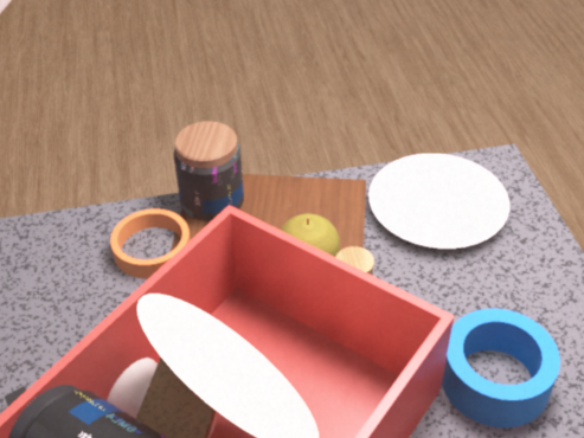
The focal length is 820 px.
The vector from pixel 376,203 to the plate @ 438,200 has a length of 0.08 m.
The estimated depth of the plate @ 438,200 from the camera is 1.02 m.
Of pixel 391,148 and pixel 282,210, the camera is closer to pixel 282,210.
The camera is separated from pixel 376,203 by 1.00 m.
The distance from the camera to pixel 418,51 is 2.55 m.
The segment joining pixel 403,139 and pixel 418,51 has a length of 0.44 m.
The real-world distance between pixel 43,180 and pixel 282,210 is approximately 1.29 m.
